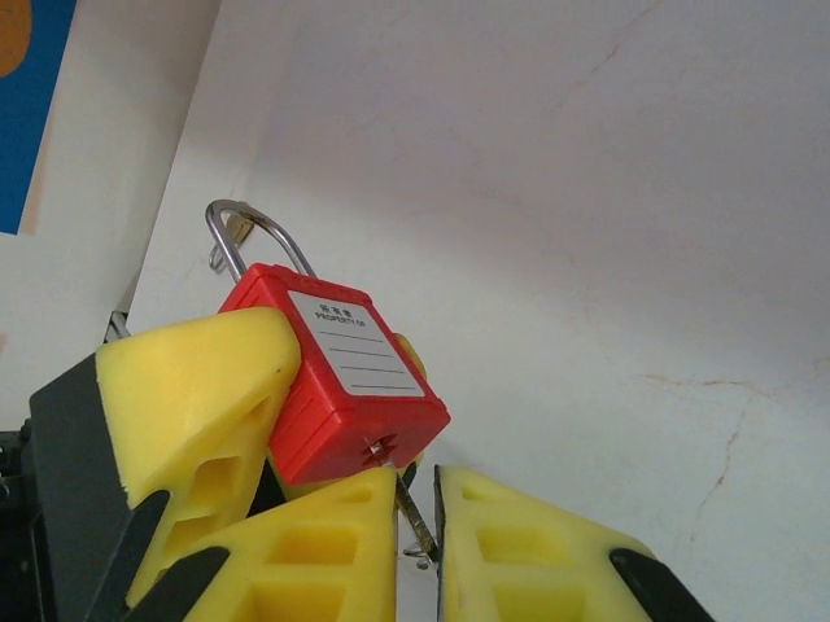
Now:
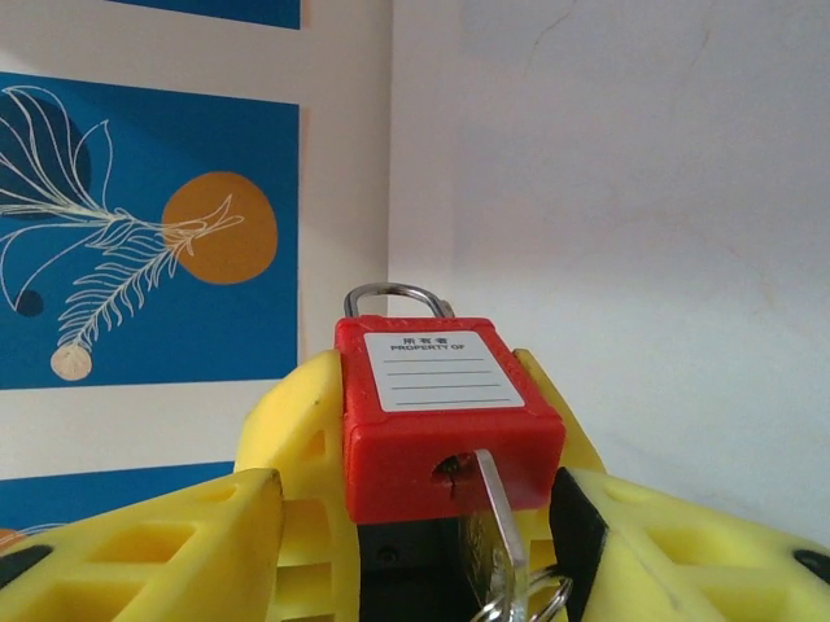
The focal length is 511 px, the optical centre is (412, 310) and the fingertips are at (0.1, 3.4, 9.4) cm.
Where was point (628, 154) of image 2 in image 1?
[503, 129]
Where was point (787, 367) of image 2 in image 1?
[583, 373]
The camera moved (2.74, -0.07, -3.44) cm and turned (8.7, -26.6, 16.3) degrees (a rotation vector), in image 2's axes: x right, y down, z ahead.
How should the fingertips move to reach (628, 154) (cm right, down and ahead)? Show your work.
In image 1: (503, 129)
Lens distortion: small
Without the rotation = (503, 129) rotated by (-8.7, 26.6, -16.3) degrees = (719, 130)
Disparity in x = 719 - 628 = 91 px
Pixels from centre = 719 - 412 = 307 px
Depth = (focal length × move right - pixels from centre × move ahead) / disparity = (511 × 2.74 - 307 × (-3.44)) / 91 = (1400.14 - (-1056.08)) / 91 = 2456.22 / 91 = 27.0 cm
Right of the camera = (x - centre x) × depth / focal length = (628 - 412) × 27.0 / 511 = 11.4 cm
Down from the camera = (y - centre y) × depth / focal length = (154 - 310) × 27.0 / 511 = -8.2 cm
From the fingertips = (right, down, depth) - fingertips = (11.4, -8.2, 27.0) - (0.1, 3.4, 9.4) = (11.3, -11.6, 17.6) cm
If I closed now, would that point be between the fingertips? no
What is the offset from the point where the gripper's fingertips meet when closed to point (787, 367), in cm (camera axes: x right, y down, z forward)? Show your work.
In image 1: (583, 373)
Lens distortion: small
Without the rotation = (583, 373) rotated by (-8.7, 26.6, -16.3) degrees = (964, 378)
Disparity in x = 964 - 787 = 177 px
Pixels from centre = 964 - 412 = 552 px
Depth = (focal length × move right - pixels from centre × move ahead) / disparity = (511 × 2.74 - 552 × (-3.44)) / 177 = (1400.14 - (-1898.88)) / 177 = 3299.02 / 177 = 18.6 cm
Right of the camera ≈ 13.8 cm
Down from the camera ≈ 2.1 cm
From the fingertips = (right, down, depth) - fingertips = (13.8, 2.1, 18.6) - (0.1, 3.4, 9.4) = (13.7, -1.3, 9.2) cm
If I closed now, would that point be between the fingertips? no
